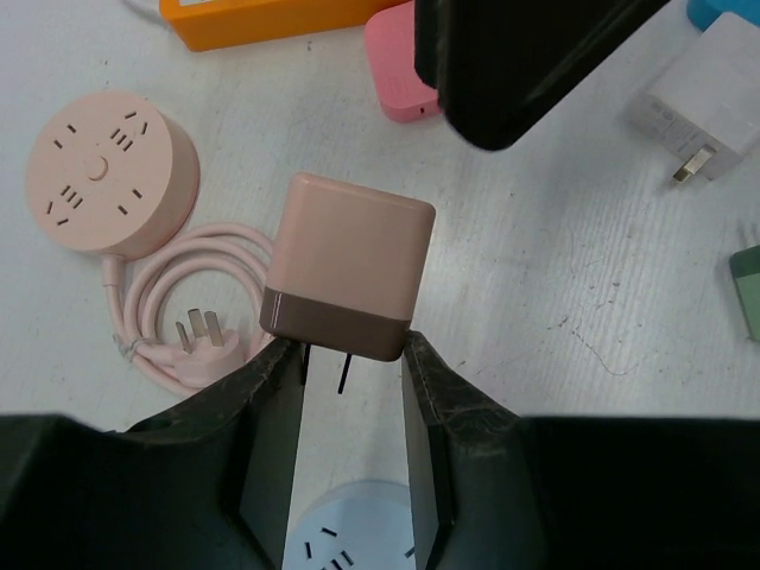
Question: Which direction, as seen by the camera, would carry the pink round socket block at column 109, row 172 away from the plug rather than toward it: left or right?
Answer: left

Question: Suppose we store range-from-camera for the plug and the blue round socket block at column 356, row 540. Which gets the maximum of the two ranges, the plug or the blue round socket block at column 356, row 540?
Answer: the blue round socket block

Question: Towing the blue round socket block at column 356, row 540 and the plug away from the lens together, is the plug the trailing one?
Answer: yes

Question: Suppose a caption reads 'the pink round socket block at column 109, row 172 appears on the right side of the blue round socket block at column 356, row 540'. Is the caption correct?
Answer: no

